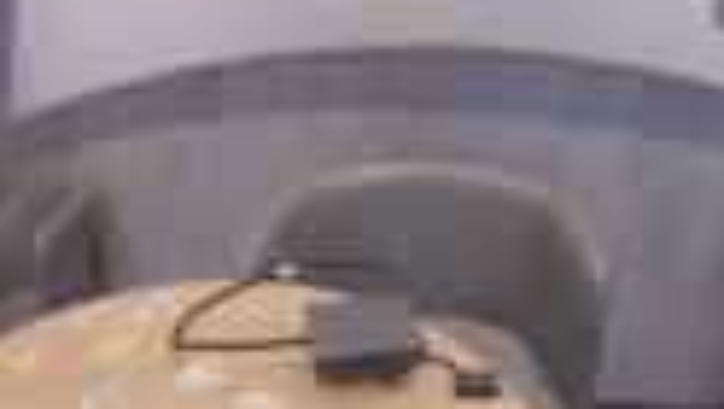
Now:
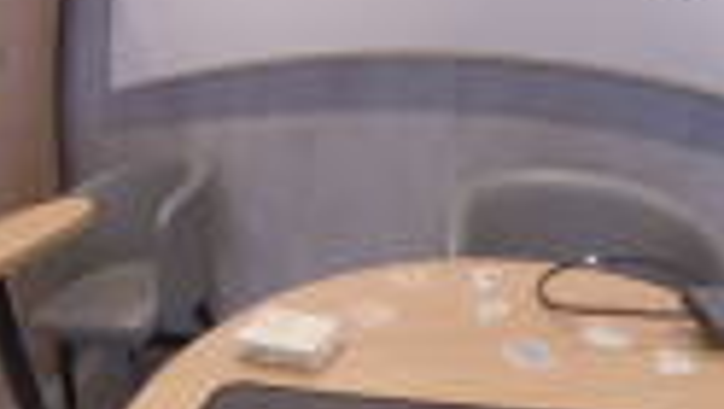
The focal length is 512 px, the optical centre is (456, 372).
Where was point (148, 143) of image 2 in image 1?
[46, 168]
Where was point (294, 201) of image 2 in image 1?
[170, 216]
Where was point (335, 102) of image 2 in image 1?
[198, 113]
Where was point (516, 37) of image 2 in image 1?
[365, 26]
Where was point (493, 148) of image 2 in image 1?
[350, 145]
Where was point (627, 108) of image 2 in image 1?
[490, 87]
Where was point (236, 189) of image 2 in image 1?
[119, 208]
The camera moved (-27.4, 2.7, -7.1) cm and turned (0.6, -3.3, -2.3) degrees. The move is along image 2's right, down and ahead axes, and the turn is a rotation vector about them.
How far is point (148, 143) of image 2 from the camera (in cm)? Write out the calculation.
Match in image 1: (46, 168)
Lens distortion: too large to triangulate
Depth ≈ 134.8 cm
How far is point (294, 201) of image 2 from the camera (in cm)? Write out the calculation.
Match in image 1: (170, 216)
Lens distortion: too large to triangulate
Depth ≈ 143.1 cm
